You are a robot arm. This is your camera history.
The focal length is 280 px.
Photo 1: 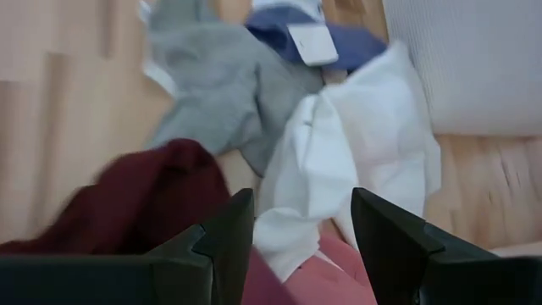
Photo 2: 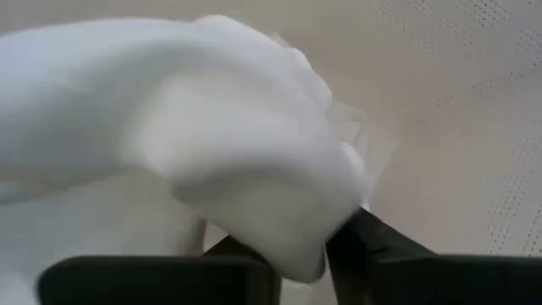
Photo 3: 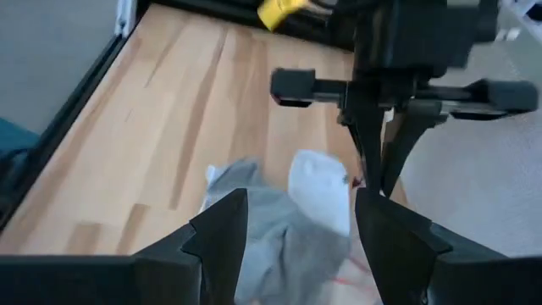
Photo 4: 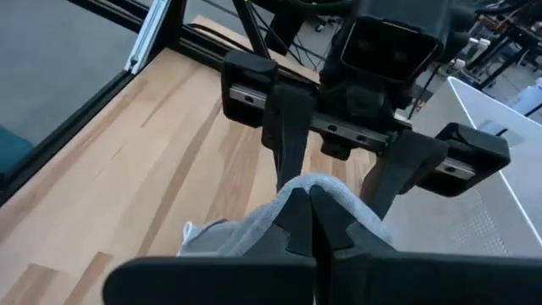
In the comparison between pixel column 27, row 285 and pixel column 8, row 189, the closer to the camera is pixel column 27, row 285.
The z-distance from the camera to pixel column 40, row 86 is 129.1 cm.
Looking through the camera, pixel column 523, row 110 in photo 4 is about 195.1 cm away.
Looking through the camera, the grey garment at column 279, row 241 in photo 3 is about 25.0 cm away.
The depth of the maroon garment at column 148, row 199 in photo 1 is 16.4 cm.
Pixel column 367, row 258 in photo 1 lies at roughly 8.8 cm from the camera.
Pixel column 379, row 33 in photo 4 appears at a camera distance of 14.2 cm.
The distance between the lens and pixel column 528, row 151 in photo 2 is 17.0 cm.
